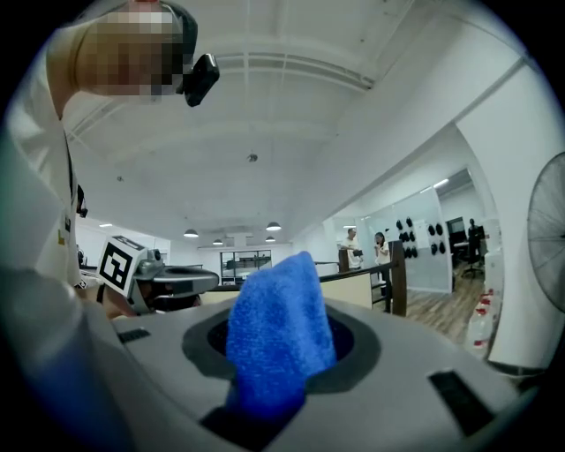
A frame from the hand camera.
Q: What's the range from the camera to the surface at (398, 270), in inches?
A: 54.3 in.
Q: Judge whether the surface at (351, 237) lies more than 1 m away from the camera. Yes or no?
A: Yes.
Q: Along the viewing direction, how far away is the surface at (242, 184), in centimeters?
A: 378.3 cm.
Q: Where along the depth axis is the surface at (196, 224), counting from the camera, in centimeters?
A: 564.7 cm.
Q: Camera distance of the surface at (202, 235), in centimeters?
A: 646.2 cm.
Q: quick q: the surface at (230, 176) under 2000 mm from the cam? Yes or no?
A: No.
